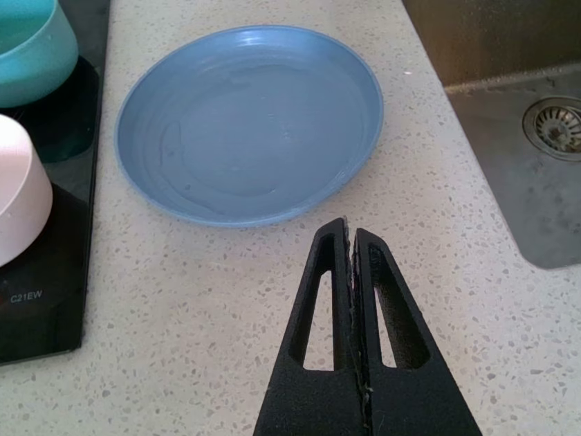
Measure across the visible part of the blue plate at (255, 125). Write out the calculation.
Real span: about 19.5 cm
Edge pixels: (115, 139), (382, 113)
Apparent span = sqrt((382 - 115)^2 + (139 - 113)^2) = 268 px
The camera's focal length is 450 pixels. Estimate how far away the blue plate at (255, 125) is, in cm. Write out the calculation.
Depth = focal length * real span / apparent span = 450 * 19.5 / 268 = 32.7 cm
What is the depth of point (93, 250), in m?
0.313
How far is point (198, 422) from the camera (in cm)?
25.4
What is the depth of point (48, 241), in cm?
31.4
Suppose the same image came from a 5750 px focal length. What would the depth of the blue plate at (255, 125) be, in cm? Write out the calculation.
Depth = focal length * real span / apparent span = 5750 * 19.5 / 268 = 418.4 cm
